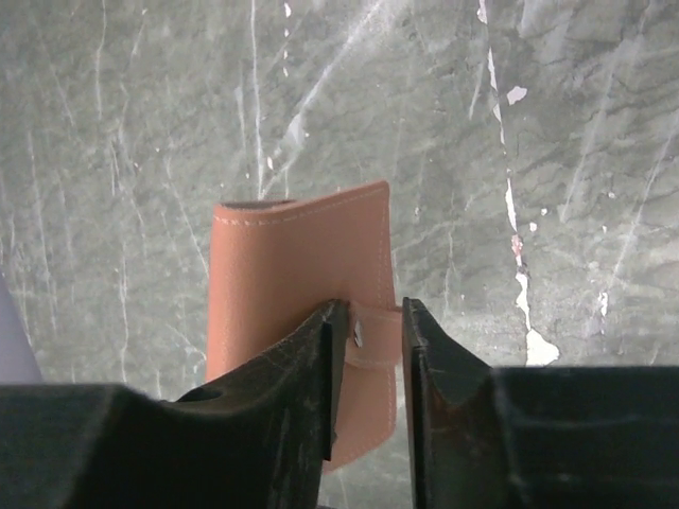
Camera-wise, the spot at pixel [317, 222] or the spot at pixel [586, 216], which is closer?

spot at pixel [317, 222]

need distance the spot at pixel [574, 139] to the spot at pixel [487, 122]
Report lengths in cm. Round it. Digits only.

4

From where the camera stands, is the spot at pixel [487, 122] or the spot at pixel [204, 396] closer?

spot at pixel [204, 396]

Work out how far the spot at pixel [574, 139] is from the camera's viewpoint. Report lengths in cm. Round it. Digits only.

19

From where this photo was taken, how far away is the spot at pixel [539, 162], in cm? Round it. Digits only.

20

